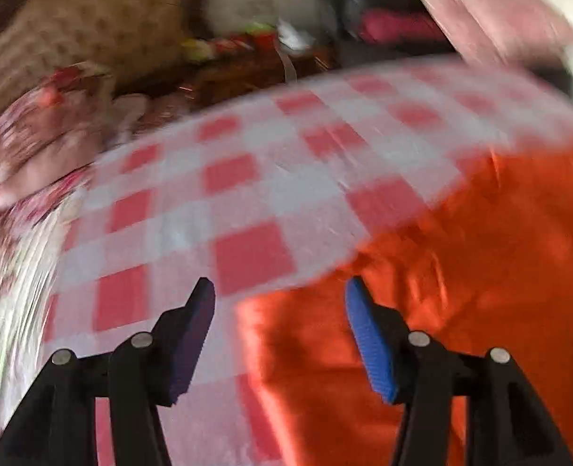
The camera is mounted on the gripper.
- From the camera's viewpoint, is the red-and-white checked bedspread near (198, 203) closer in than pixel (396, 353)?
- no
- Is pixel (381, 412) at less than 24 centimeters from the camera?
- yes
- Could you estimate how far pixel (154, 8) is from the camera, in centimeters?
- It's 88.3 centimeters away.
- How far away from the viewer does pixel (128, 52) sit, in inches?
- It's roughly 39.2 inches from the lens.
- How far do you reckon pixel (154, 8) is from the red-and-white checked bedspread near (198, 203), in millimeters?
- Best guess: 1229 millimeters.
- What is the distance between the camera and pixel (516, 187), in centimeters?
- 17.7 centimeters, roughly.
